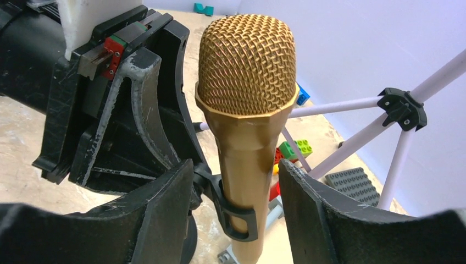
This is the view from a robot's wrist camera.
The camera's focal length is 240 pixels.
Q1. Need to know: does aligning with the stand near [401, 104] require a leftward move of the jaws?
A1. no

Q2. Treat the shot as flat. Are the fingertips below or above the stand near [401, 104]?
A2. below

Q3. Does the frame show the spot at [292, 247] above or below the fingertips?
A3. below

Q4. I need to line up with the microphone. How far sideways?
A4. right: 6 millimeters

